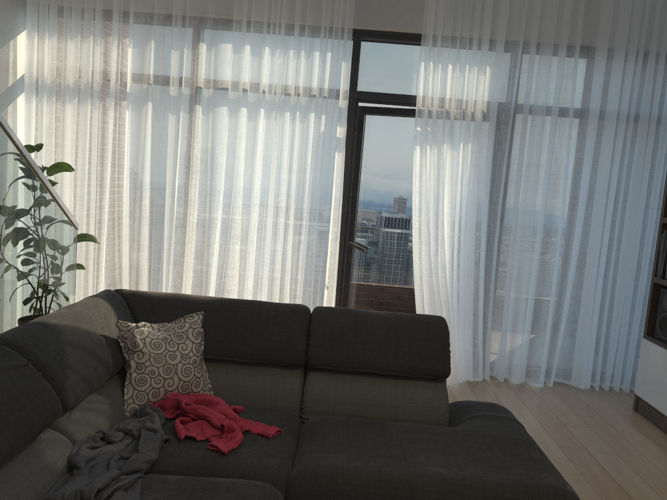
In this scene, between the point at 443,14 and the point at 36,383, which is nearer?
the point at 36,383

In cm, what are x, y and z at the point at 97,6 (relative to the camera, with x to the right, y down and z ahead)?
(-164, -169, 401)

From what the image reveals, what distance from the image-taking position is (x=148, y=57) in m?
4.15

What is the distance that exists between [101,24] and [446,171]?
8.61ft

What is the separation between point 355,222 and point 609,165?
1882 mm

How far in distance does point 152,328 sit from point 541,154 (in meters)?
2.96

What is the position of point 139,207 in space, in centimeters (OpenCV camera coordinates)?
(-144, -32, 428)

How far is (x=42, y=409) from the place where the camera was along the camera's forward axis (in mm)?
1734

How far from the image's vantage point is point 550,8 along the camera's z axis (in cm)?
395

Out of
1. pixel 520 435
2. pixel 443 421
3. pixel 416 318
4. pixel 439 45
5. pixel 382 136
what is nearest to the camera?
pixel 520 435

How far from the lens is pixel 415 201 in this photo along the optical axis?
4.06 meters

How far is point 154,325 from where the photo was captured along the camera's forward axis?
8.06ft

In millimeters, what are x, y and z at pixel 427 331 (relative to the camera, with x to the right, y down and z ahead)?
(431, 372, 2646)

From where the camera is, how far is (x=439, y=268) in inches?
159

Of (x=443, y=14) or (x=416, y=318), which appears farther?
(x=443, y=14)

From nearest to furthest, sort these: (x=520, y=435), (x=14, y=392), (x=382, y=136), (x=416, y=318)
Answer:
1. (x=14, y=392)
2. (x=520, y=435)
3. (x=416, y=318)
4. (x=382, y=136)

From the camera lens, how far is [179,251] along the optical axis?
423 centimetres

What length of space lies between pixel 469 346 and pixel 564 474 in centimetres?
133

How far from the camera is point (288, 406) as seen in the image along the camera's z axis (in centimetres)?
251

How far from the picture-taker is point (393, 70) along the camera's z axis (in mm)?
4332

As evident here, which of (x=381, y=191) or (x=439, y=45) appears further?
(x=381, y=191)

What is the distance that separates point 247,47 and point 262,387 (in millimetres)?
2672

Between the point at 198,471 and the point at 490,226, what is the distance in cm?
291
